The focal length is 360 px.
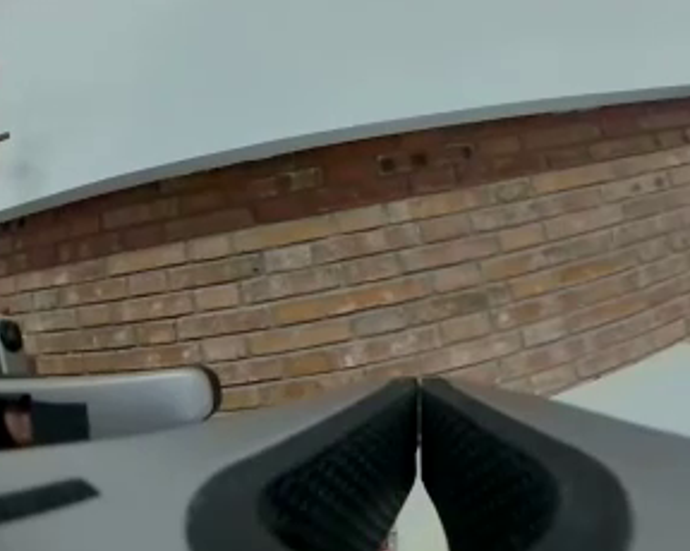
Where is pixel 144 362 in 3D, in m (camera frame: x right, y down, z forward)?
(-0.496, 0.226, 0.880)

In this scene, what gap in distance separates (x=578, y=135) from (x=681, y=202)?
1.235 ft

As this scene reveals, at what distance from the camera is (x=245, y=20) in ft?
2.233

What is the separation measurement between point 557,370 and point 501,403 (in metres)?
0.845

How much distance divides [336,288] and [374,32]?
0.571 meters

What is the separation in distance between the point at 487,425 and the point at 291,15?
85.5cm

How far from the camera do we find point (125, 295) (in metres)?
0.883

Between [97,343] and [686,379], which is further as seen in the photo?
[97,343]

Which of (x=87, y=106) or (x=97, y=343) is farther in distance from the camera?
(x=97, y=343)

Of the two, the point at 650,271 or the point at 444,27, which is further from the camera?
the point at 650,271

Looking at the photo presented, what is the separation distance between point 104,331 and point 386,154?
33.29 inches

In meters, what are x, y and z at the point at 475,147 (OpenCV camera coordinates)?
(0.307, -0.301, 0.778)

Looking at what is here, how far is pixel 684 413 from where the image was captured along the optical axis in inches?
19.42

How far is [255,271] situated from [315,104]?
0.397 m

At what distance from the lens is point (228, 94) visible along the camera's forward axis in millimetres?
690

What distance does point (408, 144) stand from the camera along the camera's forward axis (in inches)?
31.27

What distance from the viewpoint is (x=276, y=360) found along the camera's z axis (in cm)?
84.1

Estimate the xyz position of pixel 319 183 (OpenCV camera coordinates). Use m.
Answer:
(-0.062, -0.210, 0.819)

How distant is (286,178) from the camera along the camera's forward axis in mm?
827

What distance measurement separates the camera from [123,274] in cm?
88.3

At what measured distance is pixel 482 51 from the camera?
632 millimetres
